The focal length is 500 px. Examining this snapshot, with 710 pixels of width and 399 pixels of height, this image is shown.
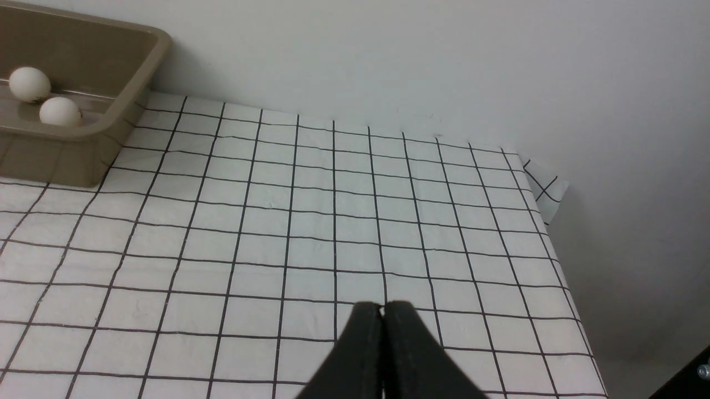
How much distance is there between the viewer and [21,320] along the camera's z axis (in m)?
0.396

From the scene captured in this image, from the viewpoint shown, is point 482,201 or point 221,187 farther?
point 482,201

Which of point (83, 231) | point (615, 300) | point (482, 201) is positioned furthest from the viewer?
point (615, 300)

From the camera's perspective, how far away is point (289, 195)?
56.4cm

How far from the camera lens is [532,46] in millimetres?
620

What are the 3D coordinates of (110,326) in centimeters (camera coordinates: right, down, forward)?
(-20.5, 9.5, 40.7)

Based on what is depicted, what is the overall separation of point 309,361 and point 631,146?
22.08 inches

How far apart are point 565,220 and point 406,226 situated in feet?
1.222

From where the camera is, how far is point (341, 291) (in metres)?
0.477

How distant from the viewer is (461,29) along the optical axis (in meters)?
0.605

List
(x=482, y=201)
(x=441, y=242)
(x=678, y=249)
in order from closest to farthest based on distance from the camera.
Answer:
1. (x=441, y=242)
2. (x=482, y=201)
3. (x=678, y=249)

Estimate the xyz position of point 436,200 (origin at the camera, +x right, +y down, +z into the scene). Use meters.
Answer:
(0.085, -0.010, 0.606)

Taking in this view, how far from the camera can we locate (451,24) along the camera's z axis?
60.2cm

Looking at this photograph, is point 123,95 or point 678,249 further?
point 678,249

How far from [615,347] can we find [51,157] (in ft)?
3.449

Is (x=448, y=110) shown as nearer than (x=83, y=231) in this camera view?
No

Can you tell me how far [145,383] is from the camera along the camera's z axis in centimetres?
37.8

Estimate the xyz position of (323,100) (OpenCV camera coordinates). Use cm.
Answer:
(-5.7, -14.4, 67.1)

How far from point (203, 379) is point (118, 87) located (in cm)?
41.4

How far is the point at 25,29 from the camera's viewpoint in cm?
58.6

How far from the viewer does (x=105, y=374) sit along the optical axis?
0.377 m

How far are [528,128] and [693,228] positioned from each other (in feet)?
1.181

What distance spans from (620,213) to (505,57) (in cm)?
34.5
